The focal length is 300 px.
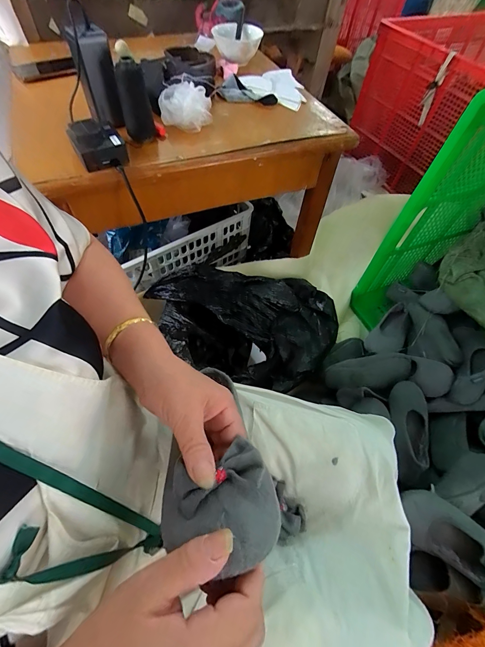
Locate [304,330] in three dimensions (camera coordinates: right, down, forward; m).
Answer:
(0.171, 0.019, 0.819)

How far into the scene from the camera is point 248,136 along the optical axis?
553 mm

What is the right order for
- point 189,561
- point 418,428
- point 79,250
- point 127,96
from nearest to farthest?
point 189,561 < point 79,250 < point 127,96 < point 418,428

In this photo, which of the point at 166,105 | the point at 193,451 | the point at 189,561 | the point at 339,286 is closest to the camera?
the point at 189,561

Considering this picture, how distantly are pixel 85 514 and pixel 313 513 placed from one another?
0.310 meters

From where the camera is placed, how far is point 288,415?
1.380 feet

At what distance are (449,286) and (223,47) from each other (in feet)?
2.872

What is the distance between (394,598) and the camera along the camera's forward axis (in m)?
0.333

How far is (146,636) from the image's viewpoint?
0.571 feet

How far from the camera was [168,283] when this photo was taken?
0.746m

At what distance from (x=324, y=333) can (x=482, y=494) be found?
471 mm

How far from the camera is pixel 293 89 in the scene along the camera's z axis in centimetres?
67.2

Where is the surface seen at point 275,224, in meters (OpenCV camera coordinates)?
(0.119, -0.362, 1.092)

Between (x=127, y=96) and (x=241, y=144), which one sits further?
(x=241, y=144)

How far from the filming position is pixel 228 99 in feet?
2.074

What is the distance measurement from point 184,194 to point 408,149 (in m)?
1.217

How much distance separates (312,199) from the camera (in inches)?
29.64

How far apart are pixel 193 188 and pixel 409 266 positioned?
32.05 inches

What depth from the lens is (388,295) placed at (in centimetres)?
101.3

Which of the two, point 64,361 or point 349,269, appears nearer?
point 64,361

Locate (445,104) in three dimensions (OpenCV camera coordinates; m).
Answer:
(0.748, -0.807, 1.096)

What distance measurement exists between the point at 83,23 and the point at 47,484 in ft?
2.063

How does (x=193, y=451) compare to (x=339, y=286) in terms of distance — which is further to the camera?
(x=339, y=286)
